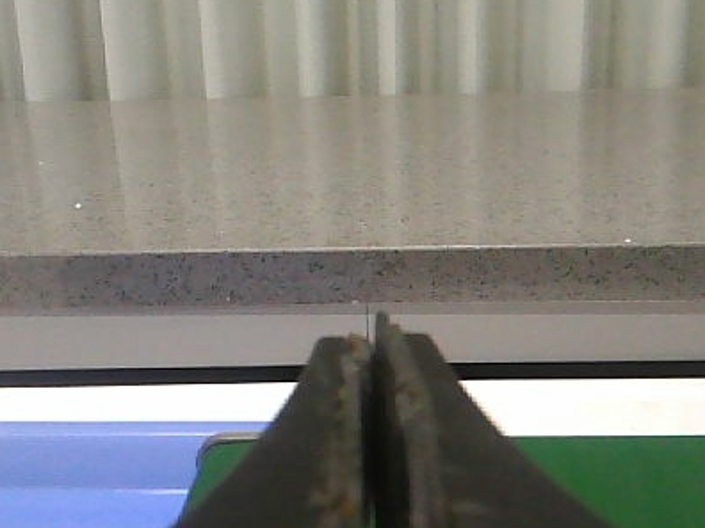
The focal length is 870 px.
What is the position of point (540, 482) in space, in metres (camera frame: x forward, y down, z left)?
(0.082, 0.020, -0.017)

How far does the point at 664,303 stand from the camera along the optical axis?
0.575 meters

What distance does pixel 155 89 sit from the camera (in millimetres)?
1121

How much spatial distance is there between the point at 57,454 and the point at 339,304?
0.195 meters

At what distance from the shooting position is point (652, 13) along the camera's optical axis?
100.6 cm

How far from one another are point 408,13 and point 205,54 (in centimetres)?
25.9

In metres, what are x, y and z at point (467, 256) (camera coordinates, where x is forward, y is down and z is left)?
(0.570, -0.005, -0.075)

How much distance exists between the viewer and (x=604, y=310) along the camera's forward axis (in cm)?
58.1

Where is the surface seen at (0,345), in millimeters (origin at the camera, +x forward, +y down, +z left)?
(618, 56, 243)

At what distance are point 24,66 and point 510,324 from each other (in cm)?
78.9

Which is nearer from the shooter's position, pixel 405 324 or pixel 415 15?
pixel 405 324

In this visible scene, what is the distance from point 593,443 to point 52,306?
14.77 inches

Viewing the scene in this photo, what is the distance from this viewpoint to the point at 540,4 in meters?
1.025

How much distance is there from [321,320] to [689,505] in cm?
29.2

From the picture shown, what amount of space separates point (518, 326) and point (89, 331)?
0.961 ft

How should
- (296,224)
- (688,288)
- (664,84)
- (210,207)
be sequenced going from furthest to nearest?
(664,84)
(210,207)
(296,224)
(688,288)

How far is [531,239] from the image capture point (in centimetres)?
57.9

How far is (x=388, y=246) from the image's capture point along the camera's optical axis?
1.890 ft

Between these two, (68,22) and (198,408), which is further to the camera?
(68,22)

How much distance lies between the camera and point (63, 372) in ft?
2.056

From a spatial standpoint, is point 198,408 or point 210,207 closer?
point 198,408

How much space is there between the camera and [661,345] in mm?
594

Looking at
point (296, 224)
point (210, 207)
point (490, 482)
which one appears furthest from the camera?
point (210, 207)
